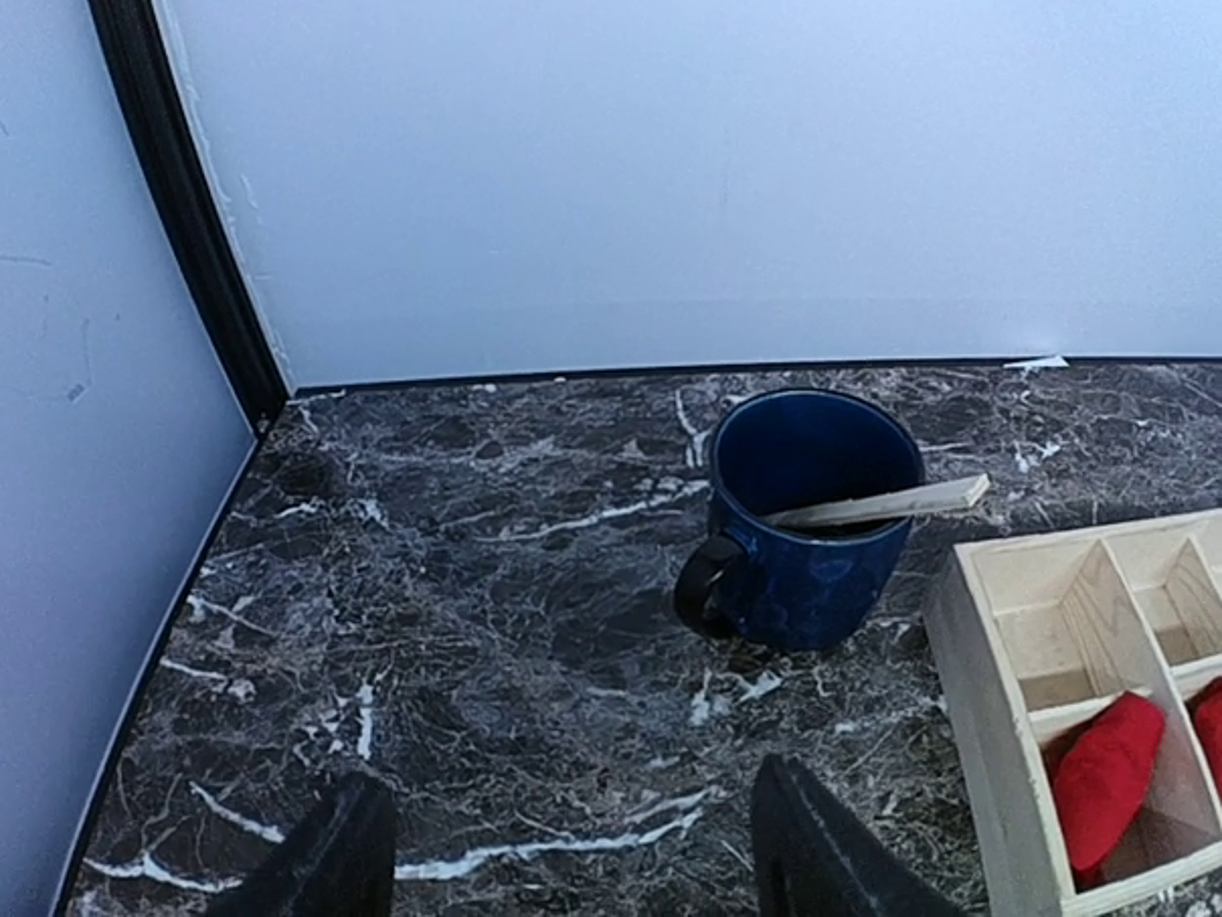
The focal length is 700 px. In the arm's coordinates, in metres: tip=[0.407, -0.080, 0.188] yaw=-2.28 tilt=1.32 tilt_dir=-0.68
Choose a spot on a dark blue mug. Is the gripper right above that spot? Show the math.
Dark blue mug: pixel (765, 584)
Going straight down, the gripper lands: below the image
Error right in the image ≈ 0.067 m
Error up in the image ≈ 0.129 m
Image right, in the arm's axes = (cos(yaw), sin(yaw)) = (cos(-2.28), sin(-2.28)) = (-0.651, -0.759)
Image up, in the arm's axes = (-sin(yaw), cos(yaw)) = (0.759, -0.651)
Move = error right × image right + error up × image up = 0.067 × (-0.651, -0.759) + 0.129 × (0.759, -0.651) = (0.054, -0.135) m
New position = tip + move = (0.407, -0.080) + (0.054, -0.135) = (0.461, -0.215) m
Distance to move = √(0.054² + (-0.135)²) = 0.145 m
Lined up (within 0.02 m)? 0.145 ≥ 0.02, so no
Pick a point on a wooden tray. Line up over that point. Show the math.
Wooden tray: pixel (1063, 622)
Going straight down, the gripper lands: below the image
Error right in the image ≈ 0.228 m
Error up in the image ≈ 0.115 m
Image right, in the arm's axes = (cos(yaw), sin(yaw)) = (cos(-2.28), sin(-2.28)) = (-0.651, -0.759)
Image up, in the arm's axes = (-sin(yaw), cos(yaw)) = (0.759, -0.651)
Move = error right × image right + error up × image up = 0.228 × (-0.651, -0.759) + 0.115 × (0.759, -0.651) = (-0.061, -0.248) m
New position = tip + move = (0.407, -0.080) + (-0.061, -0.248) = (0.346, -0.328) m
Distance to move = √((-0.061)² + (-0.248)²) = 0.255 m
Lined up before moving (within 0.02 m)? 0.255 ≥ 0.02, so no
